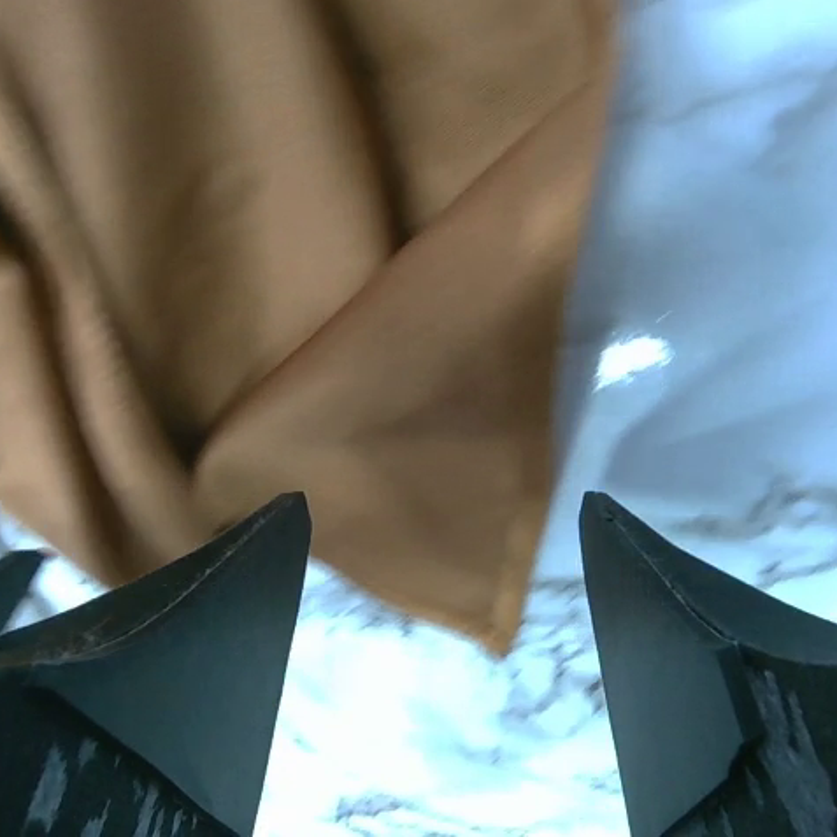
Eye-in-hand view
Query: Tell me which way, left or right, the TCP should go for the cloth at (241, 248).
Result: Left.
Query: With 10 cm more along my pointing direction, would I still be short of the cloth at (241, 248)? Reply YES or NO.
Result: NO.
